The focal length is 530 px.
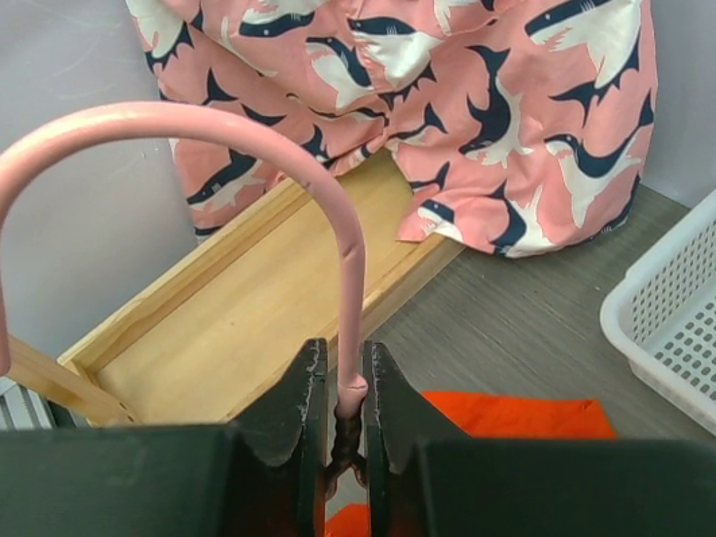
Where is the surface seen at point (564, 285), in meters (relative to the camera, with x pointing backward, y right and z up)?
(-0.586, 0.230, -0.019)

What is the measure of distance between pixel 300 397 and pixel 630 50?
0.436m

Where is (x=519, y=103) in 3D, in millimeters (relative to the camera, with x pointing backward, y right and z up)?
(-513, 156, 159)

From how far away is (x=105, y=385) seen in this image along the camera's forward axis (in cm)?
64.6

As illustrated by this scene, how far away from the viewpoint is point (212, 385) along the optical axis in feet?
2.002

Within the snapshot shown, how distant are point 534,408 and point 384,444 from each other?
483 millimetres

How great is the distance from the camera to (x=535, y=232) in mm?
554

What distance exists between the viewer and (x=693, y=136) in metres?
0.557

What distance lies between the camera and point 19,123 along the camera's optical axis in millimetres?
523

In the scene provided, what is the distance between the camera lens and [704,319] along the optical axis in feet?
1.723

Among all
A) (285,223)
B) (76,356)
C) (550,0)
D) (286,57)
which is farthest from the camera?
(285,223)

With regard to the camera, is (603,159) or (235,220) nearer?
(603,159)

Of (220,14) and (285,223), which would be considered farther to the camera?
(285,223)

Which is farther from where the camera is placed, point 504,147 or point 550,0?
point 504,147

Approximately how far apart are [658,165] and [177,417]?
62.6cm

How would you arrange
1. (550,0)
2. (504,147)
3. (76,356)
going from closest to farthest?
(550,0) → (504,147) → (76,356)

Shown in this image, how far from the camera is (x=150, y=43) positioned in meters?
0.530

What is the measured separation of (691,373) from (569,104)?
28.0 cm

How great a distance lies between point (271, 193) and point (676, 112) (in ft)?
1.577

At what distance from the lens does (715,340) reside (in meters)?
0.510

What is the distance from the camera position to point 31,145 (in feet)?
0.283

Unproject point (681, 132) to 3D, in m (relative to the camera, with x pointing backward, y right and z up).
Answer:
(-0.564, 0.346, 0.145)

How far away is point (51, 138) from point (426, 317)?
0.540 meters
